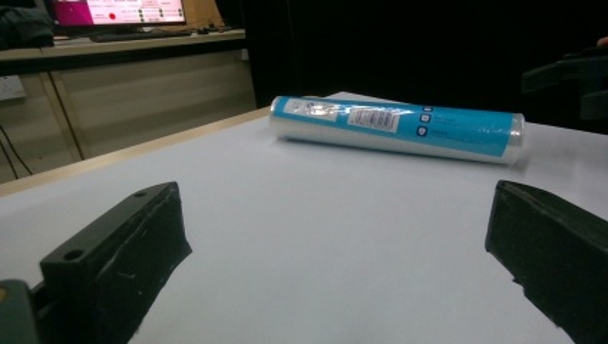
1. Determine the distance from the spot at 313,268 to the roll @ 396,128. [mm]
About 212 millimeters apart.
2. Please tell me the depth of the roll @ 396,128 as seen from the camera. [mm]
The roll @ 396,128 sits about 371 millimeters away.
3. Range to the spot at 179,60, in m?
About 1.460 meters.
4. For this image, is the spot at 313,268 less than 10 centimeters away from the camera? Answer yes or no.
no
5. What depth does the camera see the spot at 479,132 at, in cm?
Roughly 34.6 centimeters from the viewpoint.
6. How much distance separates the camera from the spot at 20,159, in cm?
Depth: 114.0 centimeters.
